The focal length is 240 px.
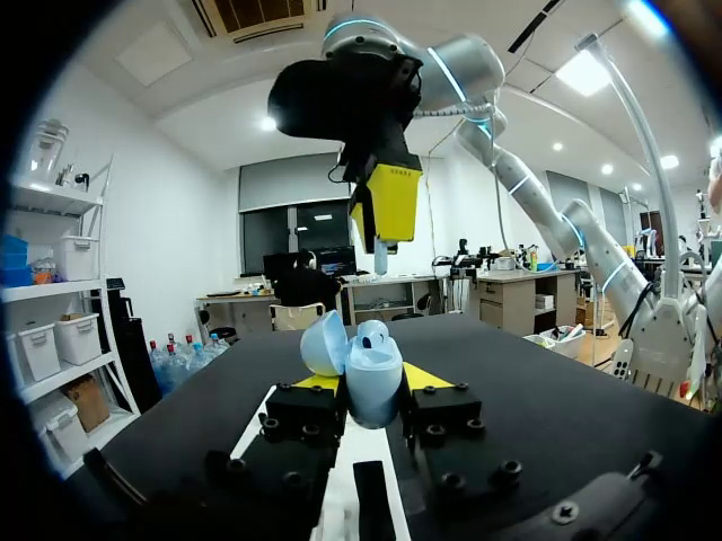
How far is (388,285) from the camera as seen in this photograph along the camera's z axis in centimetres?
284.6

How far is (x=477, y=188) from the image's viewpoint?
287.1cm

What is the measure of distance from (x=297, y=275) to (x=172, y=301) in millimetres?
1492

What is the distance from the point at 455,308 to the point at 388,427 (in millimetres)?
2549

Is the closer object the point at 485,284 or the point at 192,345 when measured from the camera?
the point at 192,345

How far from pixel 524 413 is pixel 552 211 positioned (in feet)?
1.82

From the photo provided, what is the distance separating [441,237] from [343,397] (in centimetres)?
310.6

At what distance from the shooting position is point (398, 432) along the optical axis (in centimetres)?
21.3

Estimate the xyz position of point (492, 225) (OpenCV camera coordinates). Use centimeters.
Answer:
(163.7, -67.2, 289.9)

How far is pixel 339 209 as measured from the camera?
10.019 ft

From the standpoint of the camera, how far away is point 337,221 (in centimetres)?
306.0

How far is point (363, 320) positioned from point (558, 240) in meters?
2.33

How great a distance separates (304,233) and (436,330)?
2786 mm

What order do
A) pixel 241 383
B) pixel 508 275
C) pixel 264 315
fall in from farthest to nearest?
1. pixel 264 315
2. pixel 508 275
3. pixel 241 383

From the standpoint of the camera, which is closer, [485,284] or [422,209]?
[485,284]

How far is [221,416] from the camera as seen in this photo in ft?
0.74

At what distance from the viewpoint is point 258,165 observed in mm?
2871

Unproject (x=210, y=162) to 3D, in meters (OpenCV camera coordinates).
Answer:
(-2.147, -1.494, 2.354)

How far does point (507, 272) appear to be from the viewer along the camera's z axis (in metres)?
2.07

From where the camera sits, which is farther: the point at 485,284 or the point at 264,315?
the point at 264,315

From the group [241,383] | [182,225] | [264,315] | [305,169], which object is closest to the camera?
[241,383]

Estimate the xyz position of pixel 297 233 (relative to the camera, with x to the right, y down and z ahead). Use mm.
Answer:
(-1002, -554, 3041)

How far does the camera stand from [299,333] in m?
0.66
